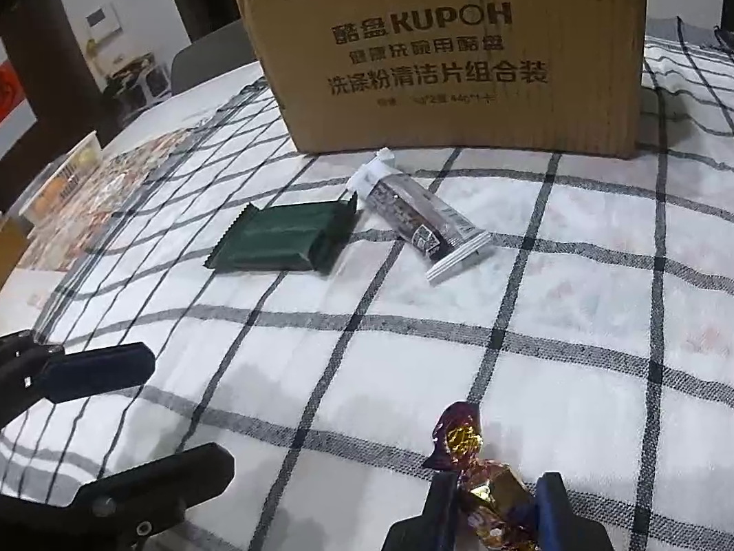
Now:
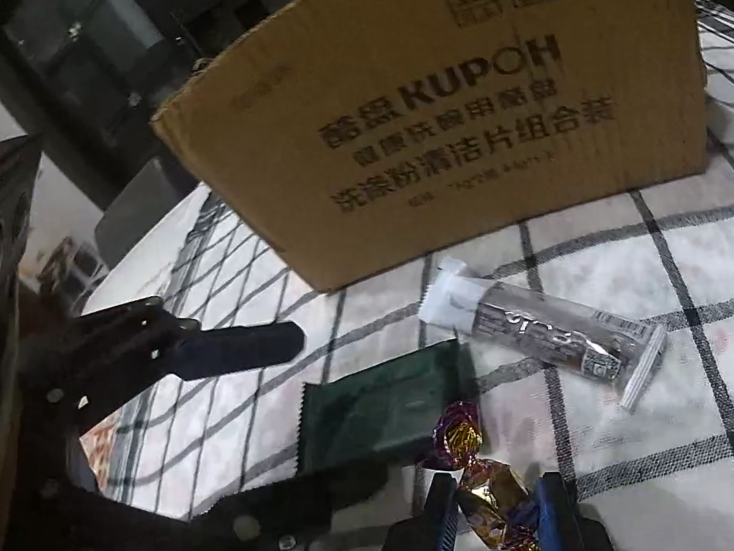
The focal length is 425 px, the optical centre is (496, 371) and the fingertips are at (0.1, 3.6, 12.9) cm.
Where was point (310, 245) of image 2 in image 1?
[303, 111]
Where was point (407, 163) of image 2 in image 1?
[383, 71]
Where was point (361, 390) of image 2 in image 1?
[276, 216]
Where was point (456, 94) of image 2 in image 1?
[429, 29]
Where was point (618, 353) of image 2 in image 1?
[440, 236]
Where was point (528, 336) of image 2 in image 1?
[392, 209]
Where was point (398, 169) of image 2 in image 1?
[376, 74]
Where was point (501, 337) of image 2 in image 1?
[379, 207]
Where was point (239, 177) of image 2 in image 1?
[275, 46]
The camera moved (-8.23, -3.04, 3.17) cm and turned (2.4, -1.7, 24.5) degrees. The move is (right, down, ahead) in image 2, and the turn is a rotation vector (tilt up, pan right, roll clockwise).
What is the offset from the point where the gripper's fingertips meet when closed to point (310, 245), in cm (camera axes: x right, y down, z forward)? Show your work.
Same point in image 1: (303, 111)
Lens distortion: too large to triangulate
Depth ≈ 20.2 cm
Right of the camera ≈ -9.8 cm
Down from the camera ≈ -6.6 cm
From the fingertips = (right, down, depth) − fingertips = (-9.8, -6.6, 20.2) − (0.1, 3.6, 12.9) = (-9.9, -10.2, 7.3) cm
Would the fingertips close on that exact spot? no
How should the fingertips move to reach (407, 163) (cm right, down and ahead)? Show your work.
Same point in image 1: (383, 71)
Lens distortion: too large to triangulate
Depth ≈ 16.9 cm
Right of the camera ≈ -3.9 cm
Down from the camera ≈ -9.2 cm
From the fingertips = (right, down, depth) − fingertips = (-3.9, -9.2, 16.9) − (0.1, 3.6, 12.9) = (-4.0, -12.8, 4.0) cm
Would the fingertips close on that exact spot? no
